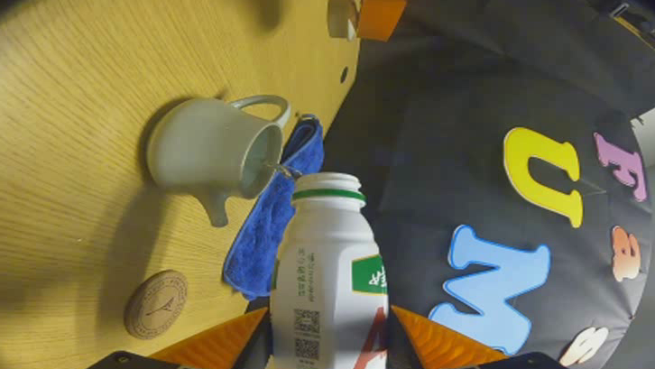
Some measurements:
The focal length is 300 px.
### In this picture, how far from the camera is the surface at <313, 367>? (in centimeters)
roughly 10.7 centimeters

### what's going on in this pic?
A gripper with orange fingers is holding an open white bottle near a pale green teapot on a wooden table, with a blue cloth, a round coaster and colorful letters on a black backdrop.

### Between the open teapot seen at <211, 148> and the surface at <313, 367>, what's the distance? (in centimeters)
roughly 12.7 centimeters

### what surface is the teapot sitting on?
a light wooden tabletop

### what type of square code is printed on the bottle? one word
QR

